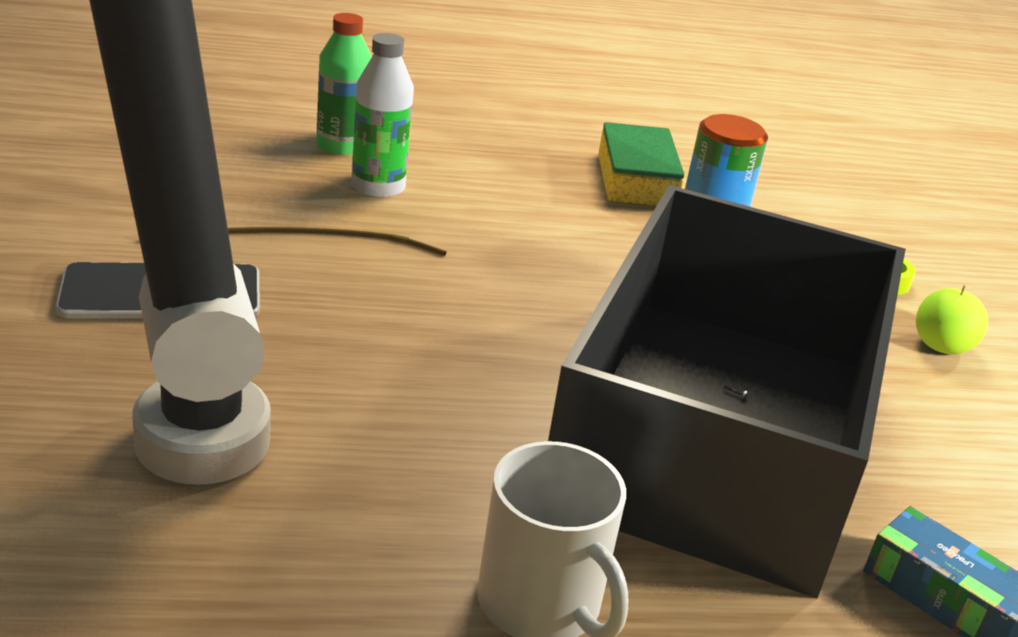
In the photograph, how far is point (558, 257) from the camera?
1.15 metres

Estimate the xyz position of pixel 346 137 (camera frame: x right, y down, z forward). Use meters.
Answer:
(-0.169, -0.188, 1.263)

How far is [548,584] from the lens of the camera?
72.2cm

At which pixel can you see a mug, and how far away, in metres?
(549, 560), 0.711 metres

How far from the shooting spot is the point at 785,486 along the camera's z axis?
77.6cm

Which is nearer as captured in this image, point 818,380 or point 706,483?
point 706,483

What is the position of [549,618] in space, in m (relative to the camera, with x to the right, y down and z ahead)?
(0.025, 0.182, 0.738)

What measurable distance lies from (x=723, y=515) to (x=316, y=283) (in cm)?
43.3

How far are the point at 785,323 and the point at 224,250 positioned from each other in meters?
0.51

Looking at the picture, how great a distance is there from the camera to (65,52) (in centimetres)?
140.5

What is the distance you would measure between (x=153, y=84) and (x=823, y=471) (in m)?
0.46

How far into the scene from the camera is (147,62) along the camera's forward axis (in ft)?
2.20

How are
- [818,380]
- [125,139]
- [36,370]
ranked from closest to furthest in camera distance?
[125,139] < [36,370] < [818,380]

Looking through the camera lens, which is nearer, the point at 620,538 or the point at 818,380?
the point at 620,538

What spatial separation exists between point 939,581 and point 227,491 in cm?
47.8

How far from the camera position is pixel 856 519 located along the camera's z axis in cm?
88.4

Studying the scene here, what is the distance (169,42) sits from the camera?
2.201 feet

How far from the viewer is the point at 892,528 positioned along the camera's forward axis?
0.82 m
